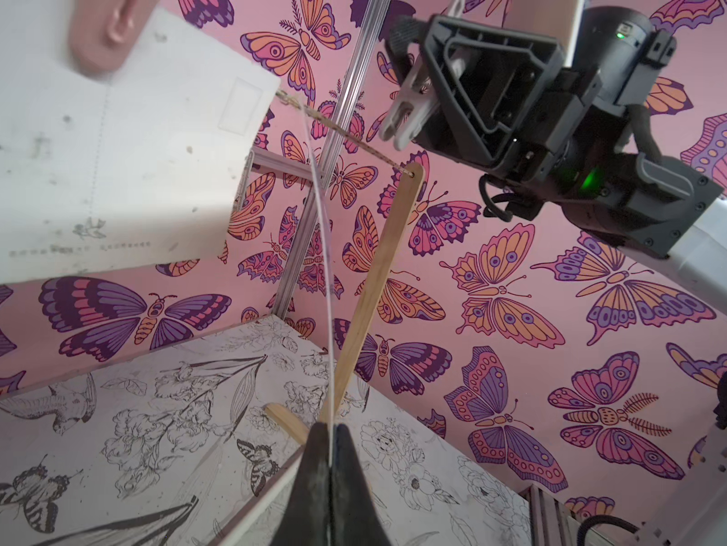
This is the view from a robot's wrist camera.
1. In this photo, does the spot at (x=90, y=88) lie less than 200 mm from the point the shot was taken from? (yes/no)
Yes.
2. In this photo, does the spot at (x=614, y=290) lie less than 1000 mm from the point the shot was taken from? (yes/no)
Yes.
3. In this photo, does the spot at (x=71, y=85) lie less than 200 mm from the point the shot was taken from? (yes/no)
Yes.
